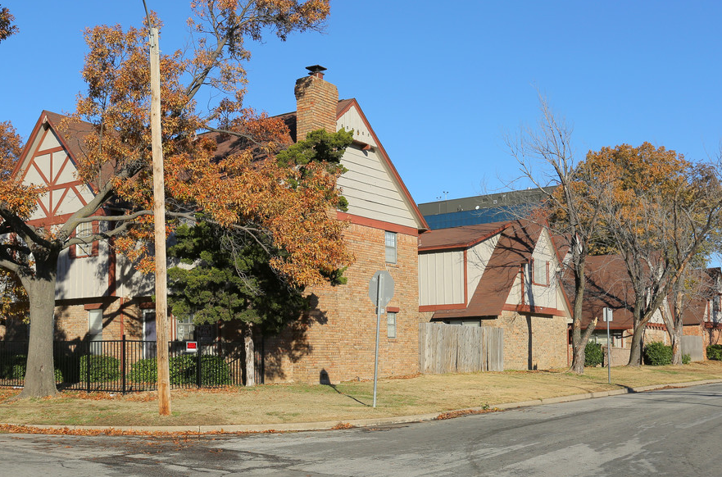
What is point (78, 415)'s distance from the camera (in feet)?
53.1

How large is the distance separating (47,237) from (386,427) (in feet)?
34.0

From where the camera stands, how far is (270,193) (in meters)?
19.3

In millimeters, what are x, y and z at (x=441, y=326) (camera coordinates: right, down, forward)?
(3229, 3548, 30607)

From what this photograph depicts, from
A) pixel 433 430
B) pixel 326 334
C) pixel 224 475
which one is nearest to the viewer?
pixel 224 475

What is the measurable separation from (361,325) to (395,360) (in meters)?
2.65

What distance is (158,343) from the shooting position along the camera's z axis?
1546cm

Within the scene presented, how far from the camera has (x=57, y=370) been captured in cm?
2612

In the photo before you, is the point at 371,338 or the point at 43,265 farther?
the point at 371,338

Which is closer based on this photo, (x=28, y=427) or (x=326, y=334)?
(x=28, y=427)

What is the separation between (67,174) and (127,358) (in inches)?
338

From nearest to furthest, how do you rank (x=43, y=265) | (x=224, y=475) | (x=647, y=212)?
(x=224, y=475) < (x=43, y=265) < (x=647, y=212)

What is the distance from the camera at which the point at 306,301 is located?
22602mm

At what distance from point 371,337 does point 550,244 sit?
16414 millimetres

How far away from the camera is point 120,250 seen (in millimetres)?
21621

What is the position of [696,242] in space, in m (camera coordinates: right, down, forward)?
(16.41, 0.19, 37.54)

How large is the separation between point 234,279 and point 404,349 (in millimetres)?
9311

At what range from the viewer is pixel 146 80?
67.9 ft

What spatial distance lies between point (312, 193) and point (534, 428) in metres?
8.49

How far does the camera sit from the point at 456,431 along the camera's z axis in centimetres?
1433

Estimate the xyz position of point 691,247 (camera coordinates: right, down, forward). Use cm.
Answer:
(1664, 44, 3863)

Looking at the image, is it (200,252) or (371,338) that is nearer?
(200,252)

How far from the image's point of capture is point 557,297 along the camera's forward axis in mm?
39688
